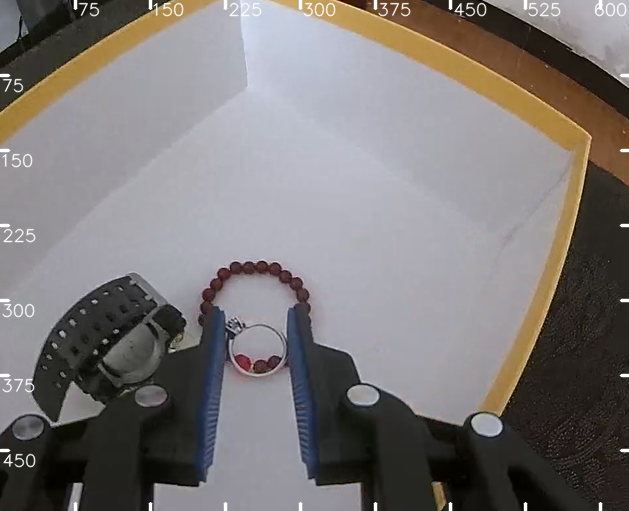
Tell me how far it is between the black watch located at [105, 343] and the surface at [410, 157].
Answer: 21.1 centimeters
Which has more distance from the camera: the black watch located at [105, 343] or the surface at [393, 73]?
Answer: the surface at [393, 73]
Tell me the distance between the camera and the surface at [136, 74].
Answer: 20.7 centimeters
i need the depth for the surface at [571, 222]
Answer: 13.8 centimeters
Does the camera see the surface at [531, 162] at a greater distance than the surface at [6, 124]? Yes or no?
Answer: yes
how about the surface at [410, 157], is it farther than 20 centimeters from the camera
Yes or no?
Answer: yes
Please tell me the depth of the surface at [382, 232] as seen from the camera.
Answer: 25.3 centimeters
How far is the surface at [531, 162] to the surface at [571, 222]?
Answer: 7.0 centimeters
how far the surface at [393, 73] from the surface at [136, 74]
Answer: 15.4 centimeters
